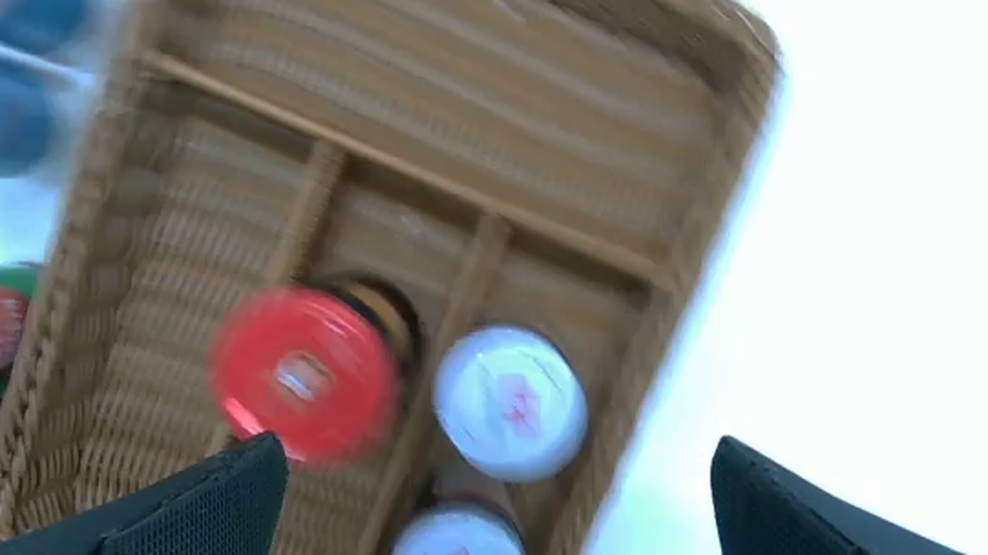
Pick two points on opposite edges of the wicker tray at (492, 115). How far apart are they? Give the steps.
Real size ≈ 28.9 cm
Edges: (80, 170), (652, 374)
Apparent size = √((652 − 80)² + (374 − 170)²) = 607 px
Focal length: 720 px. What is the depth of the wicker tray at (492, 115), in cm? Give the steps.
Depth = focal length × real size ÷ apparent size = 720 × 28.9 ÷ 607 = 34.3 cm
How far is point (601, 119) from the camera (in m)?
0.379
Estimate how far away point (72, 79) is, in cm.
36.3
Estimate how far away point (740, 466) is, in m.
0.130
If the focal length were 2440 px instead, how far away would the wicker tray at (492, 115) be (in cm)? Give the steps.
Depth = focal length × real size ÷ apparent size = 2440 × 28.9 ÷ 607 = 116.2 cm
